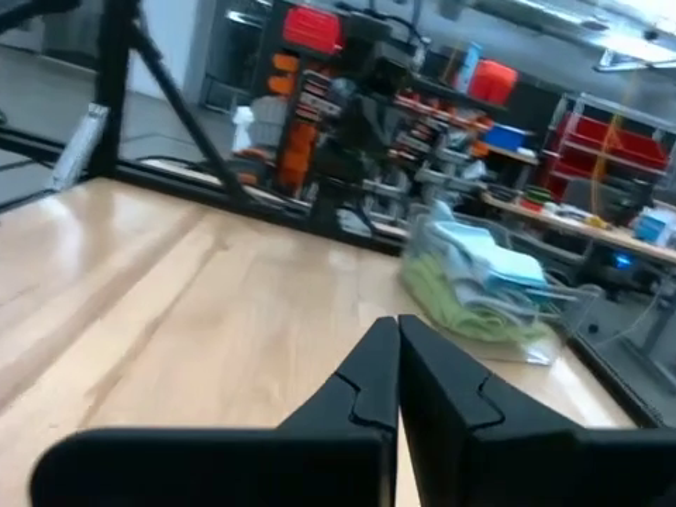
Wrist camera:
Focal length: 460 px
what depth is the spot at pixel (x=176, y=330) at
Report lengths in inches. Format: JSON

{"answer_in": 16.0}

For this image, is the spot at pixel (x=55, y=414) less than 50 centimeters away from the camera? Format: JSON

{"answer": true}

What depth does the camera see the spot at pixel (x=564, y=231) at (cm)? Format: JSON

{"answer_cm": 245.3}

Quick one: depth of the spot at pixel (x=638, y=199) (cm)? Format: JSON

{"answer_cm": 286.6}

